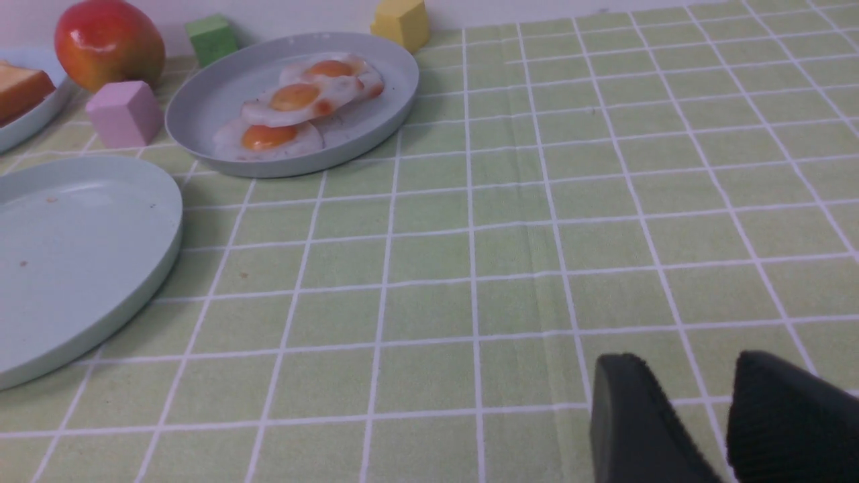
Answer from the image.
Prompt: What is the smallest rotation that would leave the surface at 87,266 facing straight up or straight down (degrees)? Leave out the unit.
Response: 1

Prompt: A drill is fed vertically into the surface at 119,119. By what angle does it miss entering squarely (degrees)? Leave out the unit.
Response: 89

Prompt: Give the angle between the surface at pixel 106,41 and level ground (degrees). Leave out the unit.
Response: 61

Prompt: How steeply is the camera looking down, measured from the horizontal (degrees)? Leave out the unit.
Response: 43

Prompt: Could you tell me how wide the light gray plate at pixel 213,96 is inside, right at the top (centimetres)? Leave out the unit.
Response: 17.8

